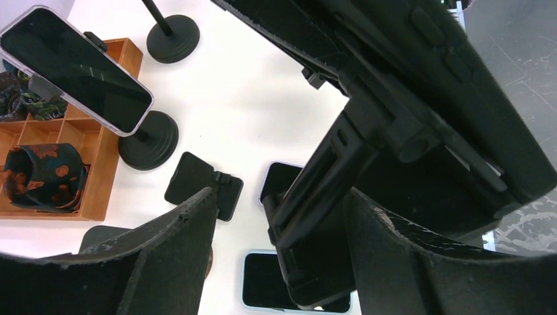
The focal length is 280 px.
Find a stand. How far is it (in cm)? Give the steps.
Position in the image: (173, 39)
Endpoints: (149, 32), (198, 27)
Size in the image = sqrt((198 - 149)**2 + (32 - 27)**2) = 49 px
Real size ~ 10.5 cm
Depth = focal length * real size / size in the image = 280 * 10.5 / 49 = 60.0 cm
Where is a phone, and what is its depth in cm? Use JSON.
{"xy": [45, 47], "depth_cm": 29.4}
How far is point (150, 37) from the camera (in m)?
0.583
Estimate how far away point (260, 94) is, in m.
0.500
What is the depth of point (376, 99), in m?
0.102
